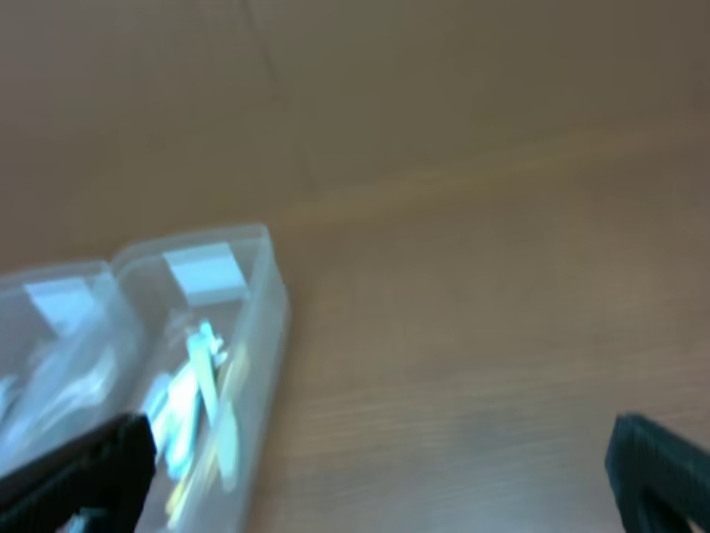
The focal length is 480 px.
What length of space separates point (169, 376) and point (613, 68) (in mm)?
673

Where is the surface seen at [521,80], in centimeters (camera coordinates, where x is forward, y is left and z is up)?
(63.2, -22.4, 24.9)

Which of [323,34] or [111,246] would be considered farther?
[111,246]

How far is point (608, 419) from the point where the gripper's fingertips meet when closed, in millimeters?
341

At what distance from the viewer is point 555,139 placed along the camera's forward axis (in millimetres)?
662

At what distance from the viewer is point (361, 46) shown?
60.0 cm

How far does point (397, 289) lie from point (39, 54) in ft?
1.72

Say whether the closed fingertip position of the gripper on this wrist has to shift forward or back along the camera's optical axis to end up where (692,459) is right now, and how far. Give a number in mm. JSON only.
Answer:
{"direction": "back", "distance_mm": 25}

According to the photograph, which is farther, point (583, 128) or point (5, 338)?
point (583, 128)

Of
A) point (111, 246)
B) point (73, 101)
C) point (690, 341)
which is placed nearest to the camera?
point (690, 341)

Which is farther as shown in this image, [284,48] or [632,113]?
[632,113]

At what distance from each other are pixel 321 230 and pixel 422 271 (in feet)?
0.56

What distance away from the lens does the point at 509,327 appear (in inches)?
17.78

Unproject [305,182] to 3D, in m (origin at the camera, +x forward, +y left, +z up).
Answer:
(0.729, 0.074, 0.126)

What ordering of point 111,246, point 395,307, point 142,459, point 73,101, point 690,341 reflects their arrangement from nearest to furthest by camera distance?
1. point 142,459
2. point 690,341
3. point 395,307
4. point 73,101
5. point 111,246

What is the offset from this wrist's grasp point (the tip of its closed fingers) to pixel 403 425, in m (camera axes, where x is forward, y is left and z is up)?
(0.312, -0.038, -0.101)

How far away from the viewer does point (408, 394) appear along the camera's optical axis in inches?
16.83

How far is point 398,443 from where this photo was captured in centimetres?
39.6

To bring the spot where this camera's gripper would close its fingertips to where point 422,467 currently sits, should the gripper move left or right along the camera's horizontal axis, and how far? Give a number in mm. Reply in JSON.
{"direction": "right", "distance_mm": 50}

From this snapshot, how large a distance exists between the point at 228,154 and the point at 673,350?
0.59 m

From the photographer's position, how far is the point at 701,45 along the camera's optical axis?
1.987ft

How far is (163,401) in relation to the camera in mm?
493

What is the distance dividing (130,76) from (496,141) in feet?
1.64

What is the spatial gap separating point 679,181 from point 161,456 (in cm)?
62.1

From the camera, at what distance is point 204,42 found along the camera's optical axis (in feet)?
1.94

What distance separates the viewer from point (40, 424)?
52.0cm

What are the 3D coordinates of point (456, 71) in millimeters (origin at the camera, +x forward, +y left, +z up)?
(623, -134, 255)
